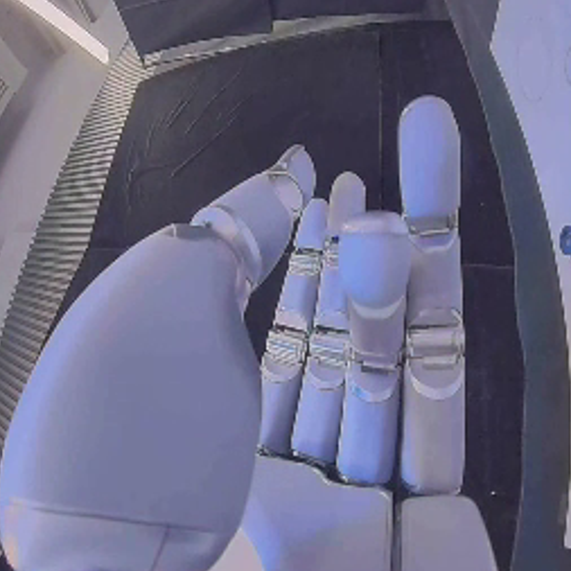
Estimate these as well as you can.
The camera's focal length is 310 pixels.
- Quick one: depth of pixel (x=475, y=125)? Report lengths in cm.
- Around 73.2 centimeters.
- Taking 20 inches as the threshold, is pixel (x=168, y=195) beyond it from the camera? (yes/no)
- Yes
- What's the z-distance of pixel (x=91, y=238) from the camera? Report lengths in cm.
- Close to 104.5 centimeters.
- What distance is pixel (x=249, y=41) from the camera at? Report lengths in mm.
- Around 1050 millimeters.
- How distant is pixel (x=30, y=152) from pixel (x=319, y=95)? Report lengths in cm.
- About 182.1 centimeters apart.
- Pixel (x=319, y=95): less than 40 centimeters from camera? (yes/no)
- No
